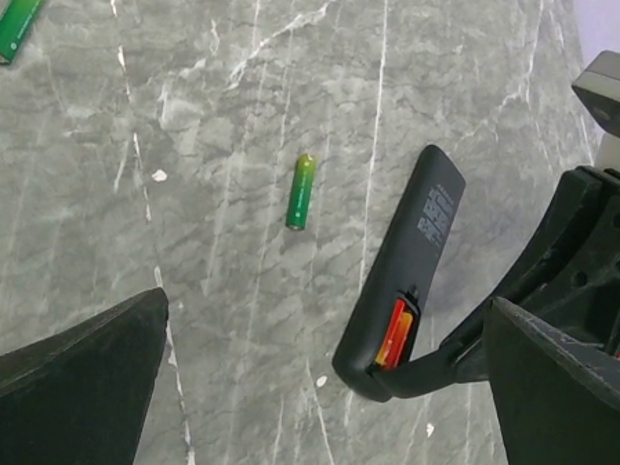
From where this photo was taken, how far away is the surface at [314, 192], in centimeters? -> Estimated at 32.2 centimeters.
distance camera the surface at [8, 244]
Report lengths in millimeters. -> I'd say 213 millimeters.
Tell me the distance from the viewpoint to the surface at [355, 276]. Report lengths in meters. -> Close to 0.335 meters.
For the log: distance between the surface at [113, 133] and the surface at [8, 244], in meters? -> About 0.066 meters, straight-line.
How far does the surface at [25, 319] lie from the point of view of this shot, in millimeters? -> I'd say 214 millimeters.
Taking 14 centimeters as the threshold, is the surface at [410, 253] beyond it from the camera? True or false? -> True.
